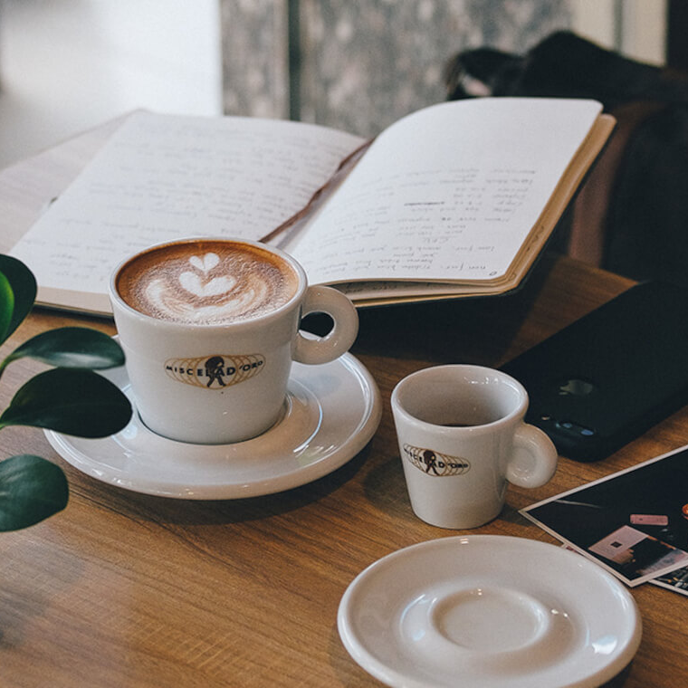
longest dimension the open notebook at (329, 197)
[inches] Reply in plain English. Roughly 11.7 inches at its longest.
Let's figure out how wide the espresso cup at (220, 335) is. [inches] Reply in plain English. Something like 3.7 inches.
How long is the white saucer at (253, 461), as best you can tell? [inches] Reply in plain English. Maybe 4.9 inches.
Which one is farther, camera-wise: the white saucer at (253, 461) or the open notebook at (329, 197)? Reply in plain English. The open notebook is the more distant one.
